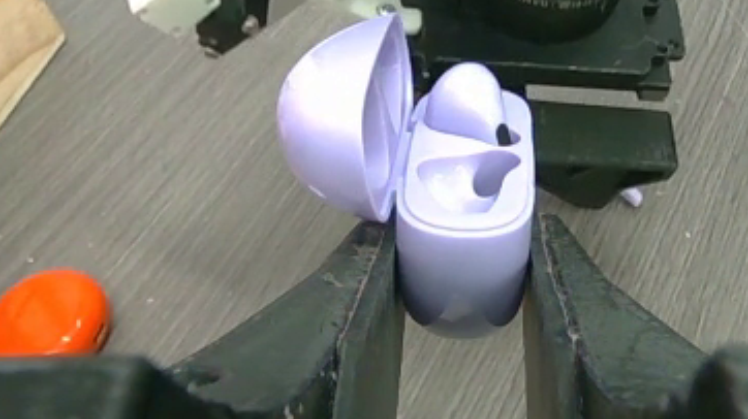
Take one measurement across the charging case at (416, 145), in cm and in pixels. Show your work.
Real size ~ 4.6 cm
Endpoints: (329, 40), (524, 276)
Apparent size = sqrt((524 - 329)**2 + (276 - 40)**2) = 306 px
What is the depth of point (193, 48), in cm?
46.0
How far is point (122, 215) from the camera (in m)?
0.379
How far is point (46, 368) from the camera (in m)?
0.034
